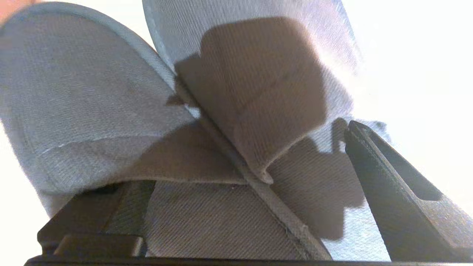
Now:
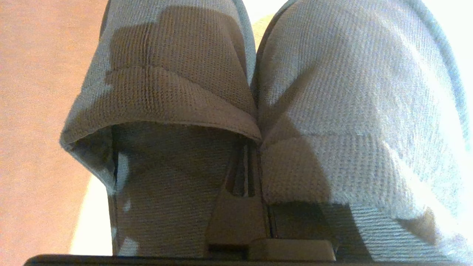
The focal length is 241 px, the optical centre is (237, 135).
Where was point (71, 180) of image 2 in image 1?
out of view
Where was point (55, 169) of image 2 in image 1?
out of view
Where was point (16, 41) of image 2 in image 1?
out of view
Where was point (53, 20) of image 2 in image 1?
out of view
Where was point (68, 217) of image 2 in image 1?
out of view
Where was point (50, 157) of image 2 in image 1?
out of view
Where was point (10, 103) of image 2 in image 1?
out of view
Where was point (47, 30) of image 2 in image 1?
out of view
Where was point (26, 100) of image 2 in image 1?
out of view
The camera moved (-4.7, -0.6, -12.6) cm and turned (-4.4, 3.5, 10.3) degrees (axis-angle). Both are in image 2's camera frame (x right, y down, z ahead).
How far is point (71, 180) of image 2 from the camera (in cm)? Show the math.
Match in image 1: out of view, so can't triangulate
Depth by eye ≈ 28.7 cm
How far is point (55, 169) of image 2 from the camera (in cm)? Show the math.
Match in image 1: out of view, so can't triangulate
Depth by eye ≈ 28.3 cm
